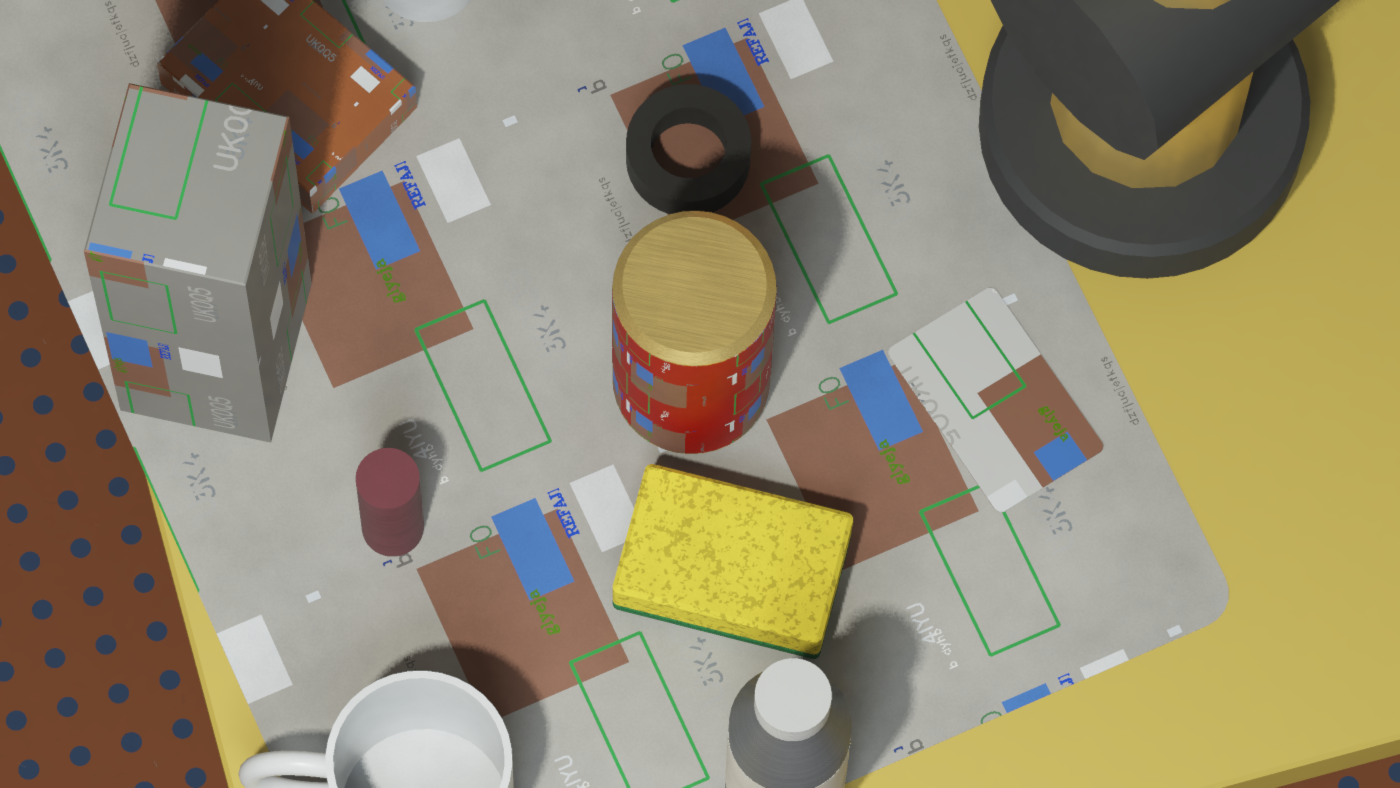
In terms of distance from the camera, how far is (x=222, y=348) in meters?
2.568

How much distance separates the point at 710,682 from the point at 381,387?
0.617ft

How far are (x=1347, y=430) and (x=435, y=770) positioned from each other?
0.408 metres

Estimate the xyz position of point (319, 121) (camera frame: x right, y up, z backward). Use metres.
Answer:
(-0.160, 0.115, -2.692)

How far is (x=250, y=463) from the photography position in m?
2.671

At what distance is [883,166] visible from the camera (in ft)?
8.914

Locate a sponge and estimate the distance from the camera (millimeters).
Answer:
[732,561], 2632 millimeters

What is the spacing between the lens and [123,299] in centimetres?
253.7

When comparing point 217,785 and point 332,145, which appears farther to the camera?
point 217,785

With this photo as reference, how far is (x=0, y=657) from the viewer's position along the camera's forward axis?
345.4 centimetres

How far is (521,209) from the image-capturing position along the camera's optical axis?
270.9 centimetres

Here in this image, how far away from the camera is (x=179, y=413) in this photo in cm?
266.3

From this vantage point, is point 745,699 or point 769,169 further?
point 769,169

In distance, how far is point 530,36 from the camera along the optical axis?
2.734 meters

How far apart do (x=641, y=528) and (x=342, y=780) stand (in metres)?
0.161

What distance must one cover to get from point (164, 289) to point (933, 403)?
35.4cm

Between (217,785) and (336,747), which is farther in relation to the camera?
(217,785)

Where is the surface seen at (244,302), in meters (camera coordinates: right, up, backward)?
(-0.178, 0.036, -2.508)
